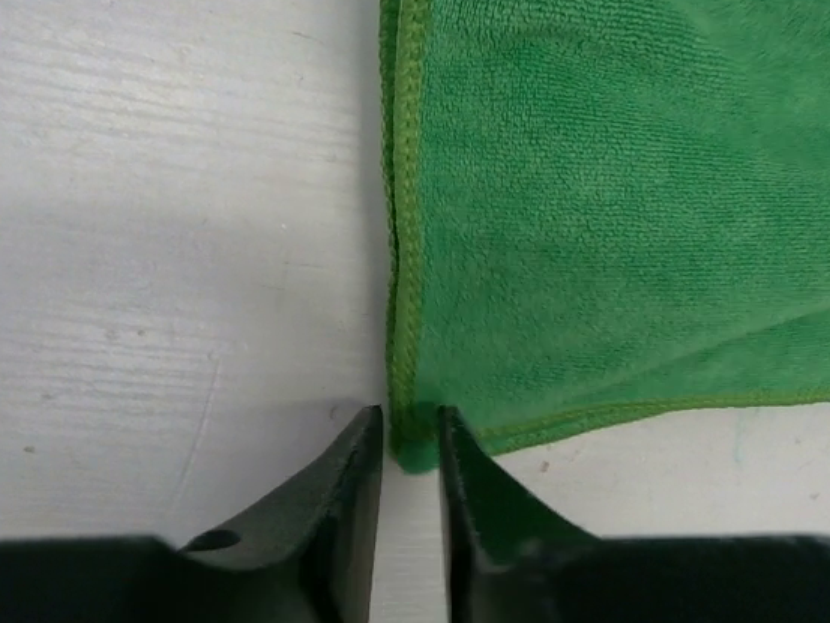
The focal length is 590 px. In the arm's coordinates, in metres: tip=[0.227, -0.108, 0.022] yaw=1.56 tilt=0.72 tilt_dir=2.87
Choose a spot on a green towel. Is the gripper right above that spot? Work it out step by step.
Green towel: pixel (649, 152)
Spot straight below the gripper: (407, 409)
Offset right in the image ≈ 0.065 m
Offset up in the image ≈ 0.068 m
Image right, in the arm's axes = (cos(yaw), sin(yaw)) = (cos(1.56), sin(1.56)) = (0.011, 1.000)
Image up, in the arm's axes = (-sin(yaw), cos(yaw)) = (-1.000, 0.011)
Move = offset right × image right + offset up × image up = 0.065 × (0.011, 1.000) + 0.068 × (-1.000, 0.011) = (-0.067, 0.066) m
Goal = tip + move = (0.227, -0.108) + (-0.067, 0.066) = (0.160, -0.042) m
Distance to move = √((-0.067)² + 0.066²) = 0.094 m
Lined up (within 0.02 m)? 0.094 ≥ 0.02, so no
